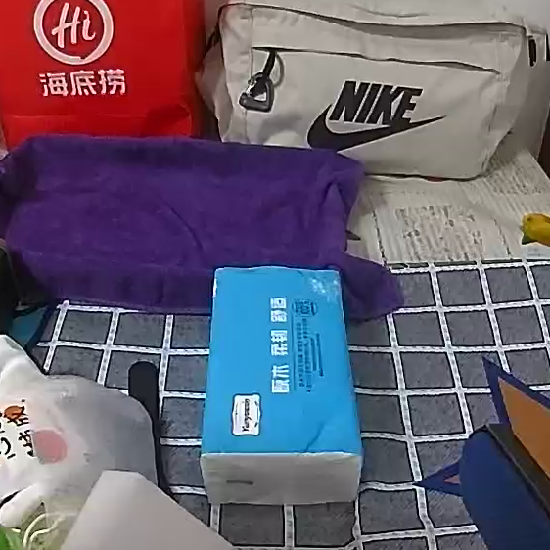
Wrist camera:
A gripper sweeps horizontally across the image from the right edge to the left edge. Which does it pass first, the blue tissue pack or the sponge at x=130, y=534?
The blue tissue pack

If this photo were rotated a quarter turn clockwise, would the sponge end up below or above the blue tissue pack?
Above

